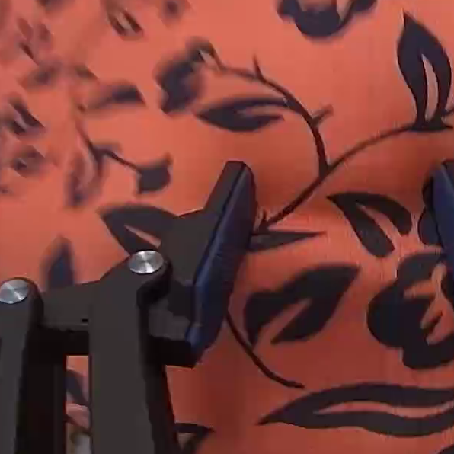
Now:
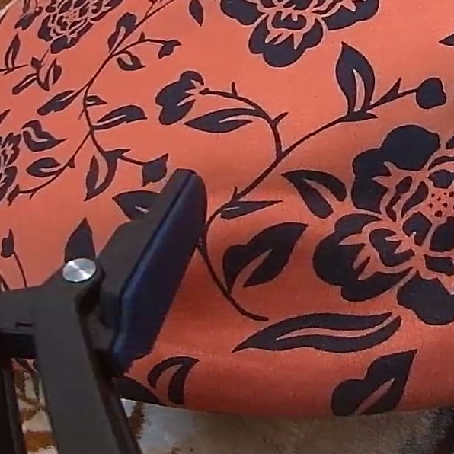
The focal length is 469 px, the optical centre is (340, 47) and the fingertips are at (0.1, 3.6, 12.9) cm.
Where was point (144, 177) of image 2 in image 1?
[138, 185]
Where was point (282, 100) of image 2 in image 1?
[324, 90]
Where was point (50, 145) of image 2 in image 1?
[34, 133]
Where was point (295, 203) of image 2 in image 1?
[345, 235]
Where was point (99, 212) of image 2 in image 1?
[80, 229]
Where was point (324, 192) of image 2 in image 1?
[384, 223]
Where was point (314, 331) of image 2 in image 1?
[365, 406]
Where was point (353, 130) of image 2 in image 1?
[423, 143]
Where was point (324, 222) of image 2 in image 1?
[383, 263]
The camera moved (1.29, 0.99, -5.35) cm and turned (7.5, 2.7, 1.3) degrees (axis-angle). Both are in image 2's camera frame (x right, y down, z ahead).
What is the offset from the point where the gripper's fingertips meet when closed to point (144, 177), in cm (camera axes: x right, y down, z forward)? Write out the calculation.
In image 1: (138, 185)
Lens distortion: noticeable, but triangulation still works here
Corrected for the turn = (138, 185) rotated by (-7.5, -2.7, -1.3) degrees = (104, 264)
Shift in y = 264 - 177 = 87 px
Pixels from centre = 264 - 47 = 217 px
Depth = (focal length * move down - pixels from centre * move ahead) / shift = (469 * 0.99 - 217 * (-5.35)) / 87 = (464.31 - (-1160.95)) / 87 = 1625.26 / 87 = 18.7 cm
Right of the camera ≈ -8.6 cm
Down from the camera ≈ 5.7 cm
From the fingertips = (right, down, depth) - fingertips = (-8.6, 5.7, 18.7) - (0.1, 3.6, 12.9) = (-8.7, 2.1, 5.8) cm
If I closed now, would that point be between the fingertips? no
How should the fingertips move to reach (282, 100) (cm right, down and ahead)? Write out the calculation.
In image 1: (324, 90)
Lens distortion: small
Corrected for the turn = (324, 90) rotated by (-7.5, -2.7, -1.3) degrees = (303, 154)
Shift in y = 154 - 100 = 54 px
Pixels from centre = 154 - 47 = 107 px
Depth = (focal length * move down - pixels from centre * move ahead) / shift = (469 * 0.99 - 107 * (-5.35)) / 54 = (464.31 - (-572.45)) / 54 = 1036.76 / 54 = 19.2 cm
Right of the camera = (x - centre x) * depth / focal length = (282 - 340) * 19.2 / 469 = -2.4 cm
Down from the camera = (y - centre y) * depth / focal length = (100 - 47) * 19.2 / 469 = 2.2 cm
From the fingertips = (right, down, depth) - fingertips = (-2.4, 2.2, 19.2) - (0.1, 3.6, 12.9) = (-2.5, -1.4, 6.3) cm
If I closed now, would that point be between the fingertips? no
